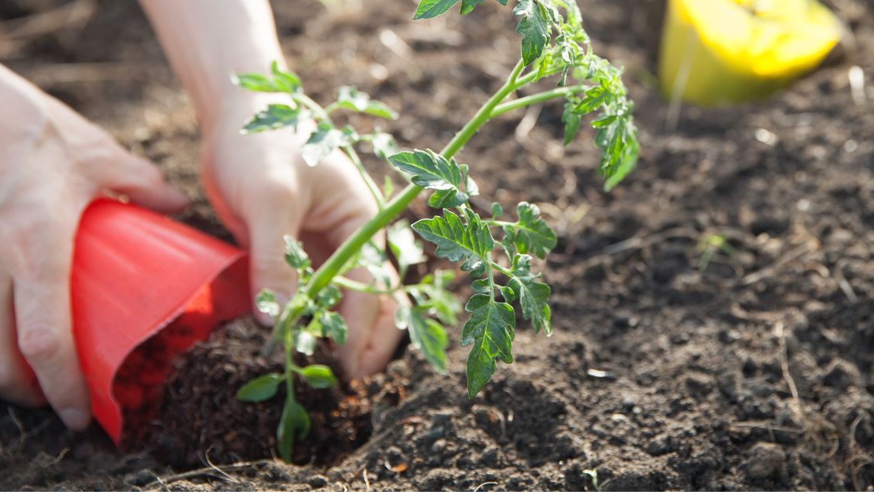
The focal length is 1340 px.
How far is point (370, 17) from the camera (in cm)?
76.3
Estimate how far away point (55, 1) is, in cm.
84.1
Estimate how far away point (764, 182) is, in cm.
61.8
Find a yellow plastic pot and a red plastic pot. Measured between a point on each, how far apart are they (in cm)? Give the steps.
Yellow plastic pot: pixel (738, 32), depth ≈ 68.3 cm
Red plastic pot: pixel (144, 300), depth ≈ 50.8 cm
Gap in the image plane ≈ 29.7 cm
Depth gap = 68.3 - 50.8 = 17.5 cm
Distance = √(gap in the image plane² + depth gap²) = √(29.7² + 17.5²) = 34.5 cm
